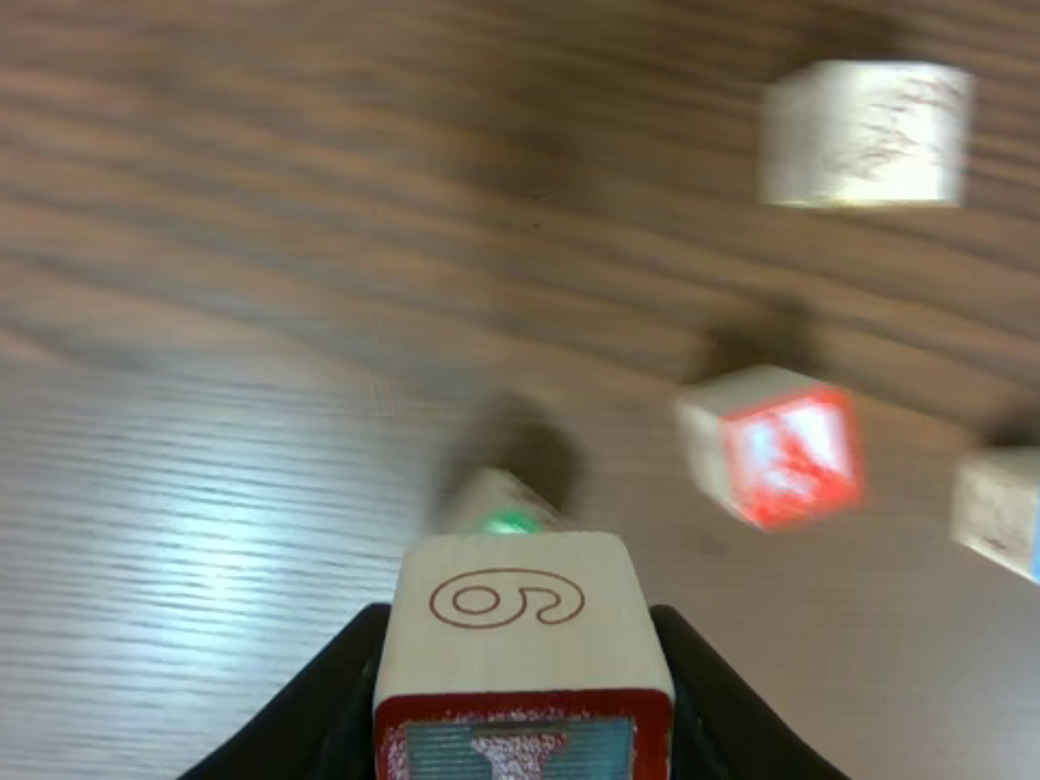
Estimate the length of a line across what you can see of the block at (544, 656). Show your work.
True span ≈ 2.9 cm
Opposite edges: (382, 656), (661, 656)
Apparent span = 661 - 382 = 279 px
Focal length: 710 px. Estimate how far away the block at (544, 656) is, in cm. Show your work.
Depth = focal length × true span / apparent span = 710 × 2.9 / 279 = 7.4 cm
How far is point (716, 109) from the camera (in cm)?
18.4
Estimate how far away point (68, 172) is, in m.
0.17
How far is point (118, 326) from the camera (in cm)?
17.7
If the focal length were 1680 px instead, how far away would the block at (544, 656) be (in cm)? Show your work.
Depth = focal length × true span / apparent span = 1680 × 2.9 / 279 = 17.5 cm
